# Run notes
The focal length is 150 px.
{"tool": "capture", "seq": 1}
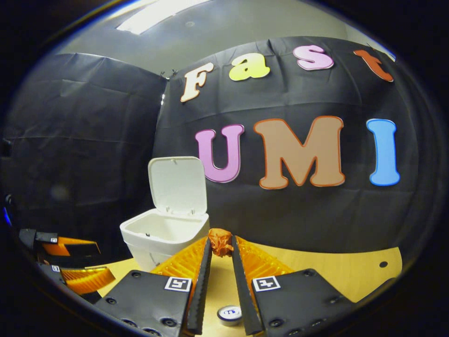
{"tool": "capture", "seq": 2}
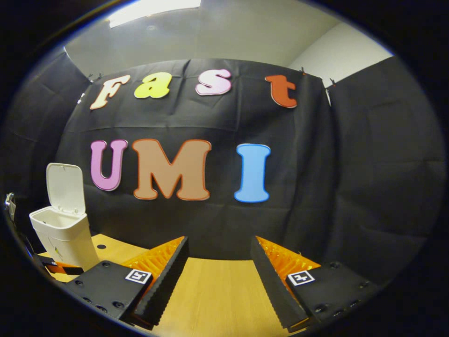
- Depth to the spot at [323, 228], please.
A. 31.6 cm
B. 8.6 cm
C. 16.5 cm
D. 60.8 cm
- D
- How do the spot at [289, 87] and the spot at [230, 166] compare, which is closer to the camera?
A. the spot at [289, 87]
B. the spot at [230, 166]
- B
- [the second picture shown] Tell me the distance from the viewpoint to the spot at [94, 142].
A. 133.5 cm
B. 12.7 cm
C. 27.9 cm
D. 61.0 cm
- D
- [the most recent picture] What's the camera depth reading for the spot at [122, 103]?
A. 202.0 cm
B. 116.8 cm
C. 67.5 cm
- C
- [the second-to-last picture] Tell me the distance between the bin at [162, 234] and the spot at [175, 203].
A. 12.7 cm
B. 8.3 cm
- A
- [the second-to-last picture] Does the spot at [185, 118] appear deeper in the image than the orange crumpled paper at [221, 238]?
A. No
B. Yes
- B
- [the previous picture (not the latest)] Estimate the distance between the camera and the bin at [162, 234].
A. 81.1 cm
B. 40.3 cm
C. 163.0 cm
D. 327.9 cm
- B
